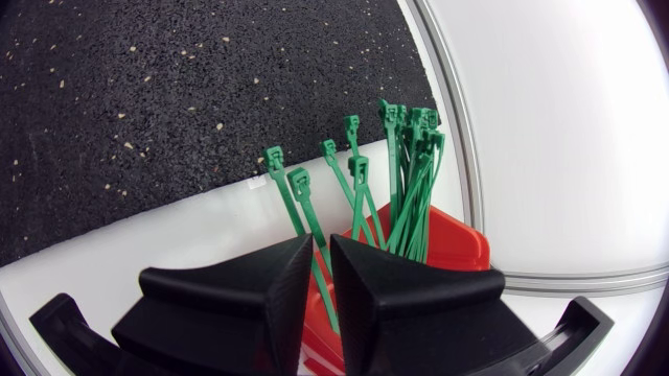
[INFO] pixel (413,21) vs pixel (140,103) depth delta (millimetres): 273
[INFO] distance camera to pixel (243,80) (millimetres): 158
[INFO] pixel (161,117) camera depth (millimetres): 122
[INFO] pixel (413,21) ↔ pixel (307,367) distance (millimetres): 580
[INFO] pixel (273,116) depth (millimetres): 173
